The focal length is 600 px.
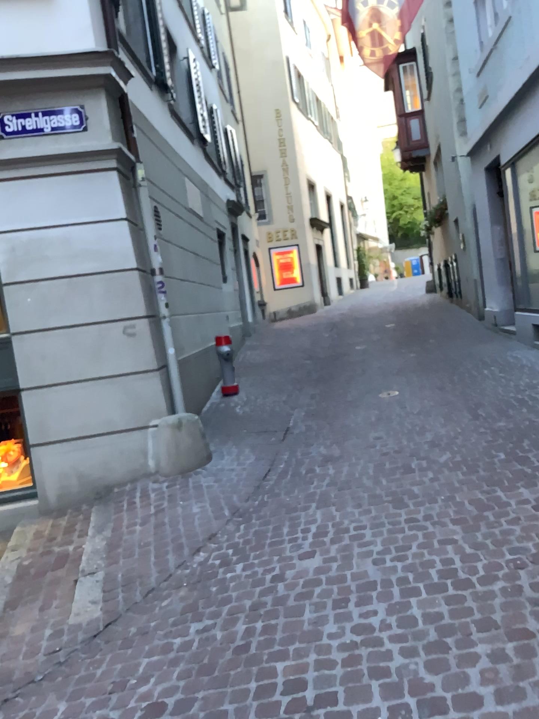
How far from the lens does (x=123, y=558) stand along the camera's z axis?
3.70 meters

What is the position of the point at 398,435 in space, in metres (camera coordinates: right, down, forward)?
(1.04, 0.67, 4.84)

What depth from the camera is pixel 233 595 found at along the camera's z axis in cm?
298

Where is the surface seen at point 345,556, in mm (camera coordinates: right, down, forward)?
(394, 1043, 3086)

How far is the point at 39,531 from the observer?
4582 millimetres

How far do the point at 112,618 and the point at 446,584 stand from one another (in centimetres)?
167

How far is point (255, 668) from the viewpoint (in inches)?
92.0

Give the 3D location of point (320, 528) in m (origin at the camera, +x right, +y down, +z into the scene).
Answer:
(0.30, 1.02, 3.50)

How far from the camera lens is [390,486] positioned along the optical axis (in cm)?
387

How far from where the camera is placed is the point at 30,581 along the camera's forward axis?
12.4ft

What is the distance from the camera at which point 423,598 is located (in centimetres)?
255

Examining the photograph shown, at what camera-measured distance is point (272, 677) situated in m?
2.26

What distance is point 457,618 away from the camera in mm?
2359

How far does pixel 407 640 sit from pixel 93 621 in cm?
168

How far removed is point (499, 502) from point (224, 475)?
2219 mm
